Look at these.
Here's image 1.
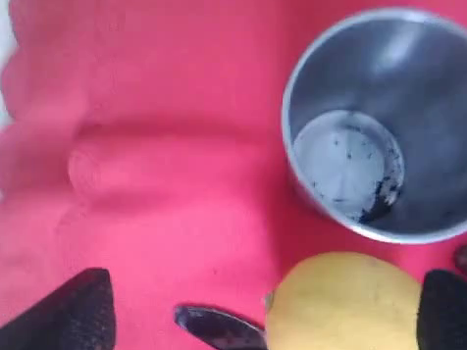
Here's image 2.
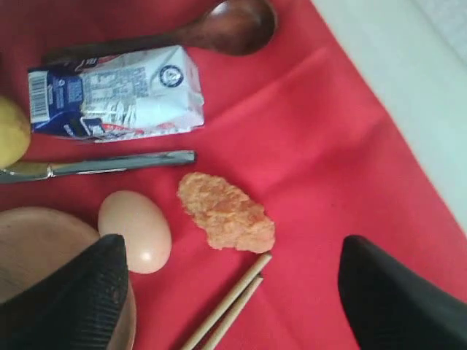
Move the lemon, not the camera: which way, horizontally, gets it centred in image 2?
Right.

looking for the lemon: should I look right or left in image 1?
Right.

